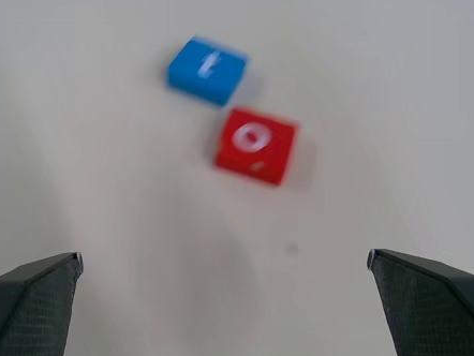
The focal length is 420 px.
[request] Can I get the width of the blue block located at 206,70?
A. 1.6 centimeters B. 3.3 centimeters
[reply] B
